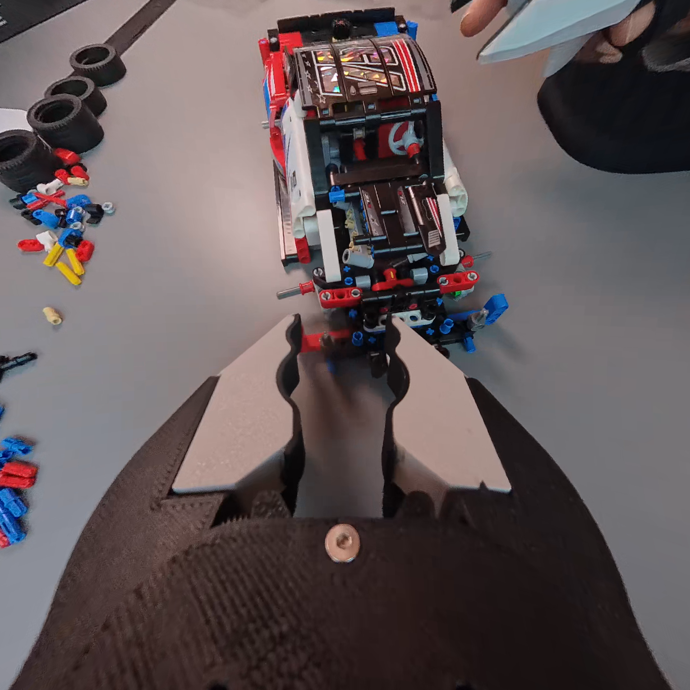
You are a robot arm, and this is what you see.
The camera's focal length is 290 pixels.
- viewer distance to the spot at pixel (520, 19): 0.131 m.
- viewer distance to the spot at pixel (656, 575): 0.129 m.
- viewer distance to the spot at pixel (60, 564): 0.135 m.
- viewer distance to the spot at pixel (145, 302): 0.188 m.
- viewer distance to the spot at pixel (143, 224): 0.212 m.
